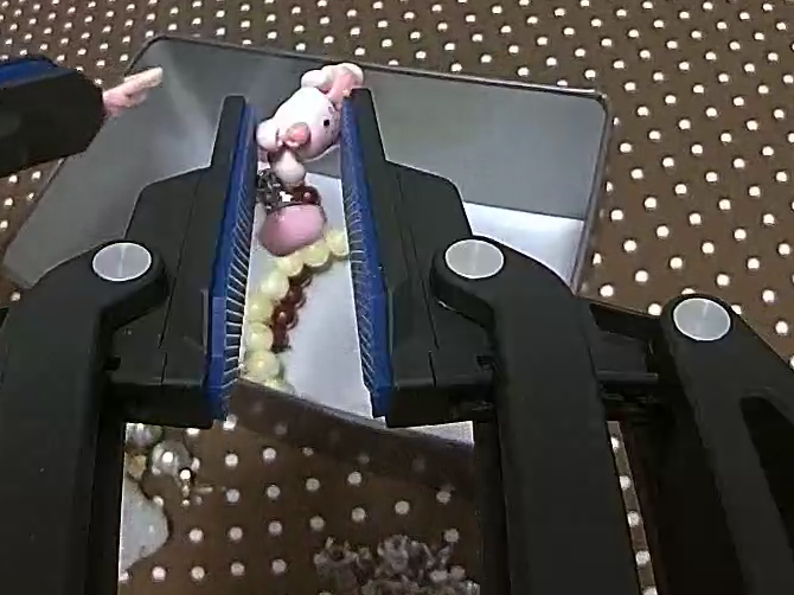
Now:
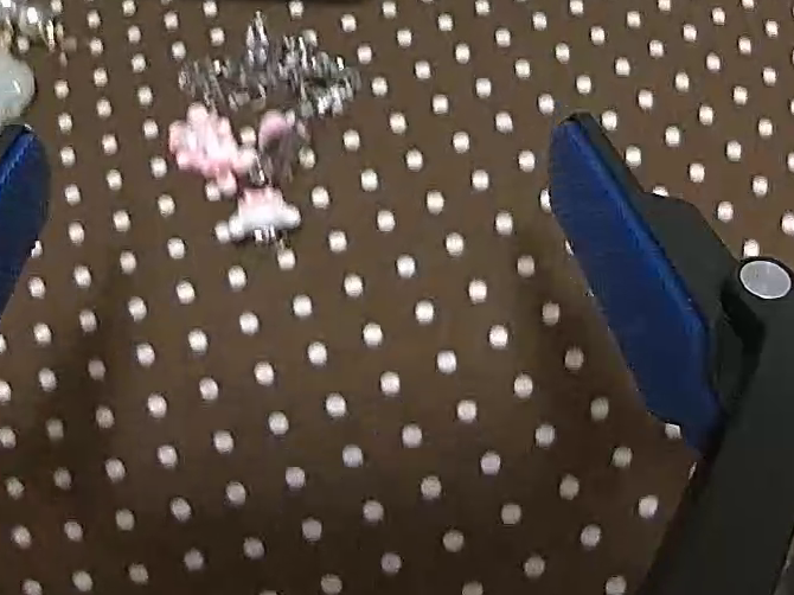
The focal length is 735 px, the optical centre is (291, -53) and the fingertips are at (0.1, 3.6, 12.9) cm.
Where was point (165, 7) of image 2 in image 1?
[305, 467]
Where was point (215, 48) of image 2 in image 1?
[354, 530]
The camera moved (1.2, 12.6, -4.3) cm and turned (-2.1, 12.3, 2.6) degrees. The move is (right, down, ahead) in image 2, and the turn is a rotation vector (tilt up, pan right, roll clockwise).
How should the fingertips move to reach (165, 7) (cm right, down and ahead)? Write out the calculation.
Match in image 1: (305, 467)
Lens distortion: too large to triangulate
Estimated depth: about 21.9 cm
Right of the camera = (x - centre x) * depth / focal length = (165 - 291) * 21.9 / 735 = -3.8 cm
Down from the camera = (y - centre y) * depth / focal length = (7 - (-53)) * 21.9 / 735 = 1.8 cm
From the fingertips = (right, down, depth) - fingertips = (-3.8, 1.8, 21.9) - (0.1, 3.6, 12.9) = (-3.9, -1.8, 9.0) cm
Would the fingertips close on that exact spot? no
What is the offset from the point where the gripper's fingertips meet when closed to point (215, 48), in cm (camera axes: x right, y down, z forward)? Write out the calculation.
Match in image 1: (354, 530)
Lens distortion: too large to triangulate
Estimated depth: about 20.4 cm
Right of the camera = (x - centre x) * depth / focal length = (215 - 291) * 20.4 / 735 = -2.1 cm
Down from the camera = (y - centre y) * depth / focal length = (48 - (-53)) * 20.4 / 735 = 2.8 cm
From the fingertips = (right, down, depth) - fingertips = (-2.1, 2.8, 20.4) - (0.1, 3.6, 12.9) = (-2.2, -0.8, 7.5) cm
Would the fingertips close on that exact spot? no
